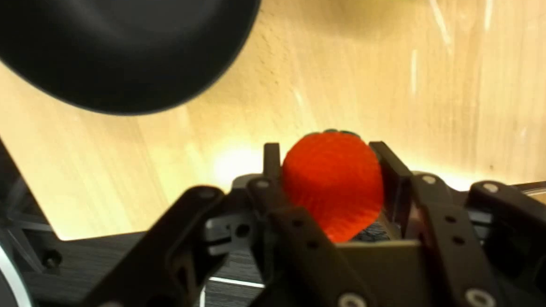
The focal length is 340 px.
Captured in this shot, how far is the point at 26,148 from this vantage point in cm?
30.5

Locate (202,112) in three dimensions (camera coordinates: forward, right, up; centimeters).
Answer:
(27.2, -5.6, 3.3)

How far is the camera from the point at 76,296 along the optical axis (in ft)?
5.88

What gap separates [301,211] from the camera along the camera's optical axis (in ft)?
0.32

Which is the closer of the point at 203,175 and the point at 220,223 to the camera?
the point at 220,223

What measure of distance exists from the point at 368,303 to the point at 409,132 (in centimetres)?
22.0

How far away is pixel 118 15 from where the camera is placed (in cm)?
24.1

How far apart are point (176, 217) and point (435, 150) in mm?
229

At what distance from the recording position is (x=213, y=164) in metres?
0.29

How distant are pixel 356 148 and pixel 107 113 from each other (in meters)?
0.15

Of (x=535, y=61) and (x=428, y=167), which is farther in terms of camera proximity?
(x=428, y=167)

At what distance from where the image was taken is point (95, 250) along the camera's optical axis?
162.0cm

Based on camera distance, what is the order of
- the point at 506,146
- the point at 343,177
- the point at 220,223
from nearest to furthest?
the point at 220,223 → the point at 343,177 → the point at 506,146

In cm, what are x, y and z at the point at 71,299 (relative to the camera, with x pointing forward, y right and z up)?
(180.6, -105.8, -77.0)

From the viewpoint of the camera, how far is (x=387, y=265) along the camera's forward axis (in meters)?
0.09

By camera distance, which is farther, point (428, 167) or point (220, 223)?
point (428, 167)

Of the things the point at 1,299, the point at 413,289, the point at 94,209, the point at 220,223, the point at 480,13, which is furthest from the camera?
the point at 1,299

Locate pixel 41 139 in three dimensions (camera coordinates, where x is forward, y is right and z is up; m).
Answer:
(0.299, -0.201, 0.013)

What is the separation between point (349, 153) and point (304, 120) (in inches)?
5.05

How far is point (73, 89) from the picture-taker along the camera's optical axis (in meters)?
0.21

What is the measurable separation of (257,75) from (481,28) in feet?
0.51

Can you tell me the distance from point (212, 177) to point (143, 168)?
0.204ft

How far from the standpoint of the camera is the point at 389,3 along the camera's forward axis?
0.23 m
